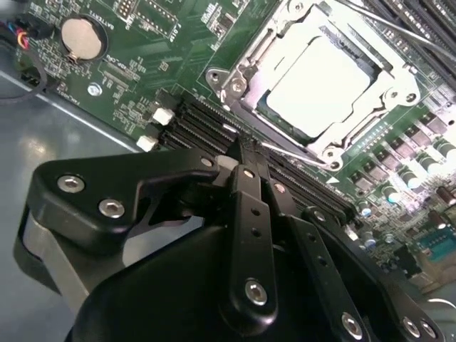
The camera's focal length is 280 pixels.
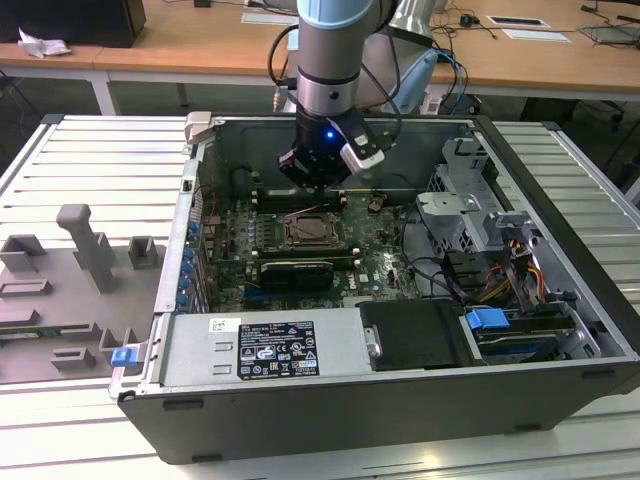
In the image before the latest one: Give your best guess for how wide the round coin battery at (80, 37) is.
2.3cm.
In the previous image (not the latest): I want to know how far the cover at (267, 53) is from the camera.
14.1cm.
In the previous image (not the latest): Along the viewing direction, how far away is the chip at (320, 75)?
14.4cm.
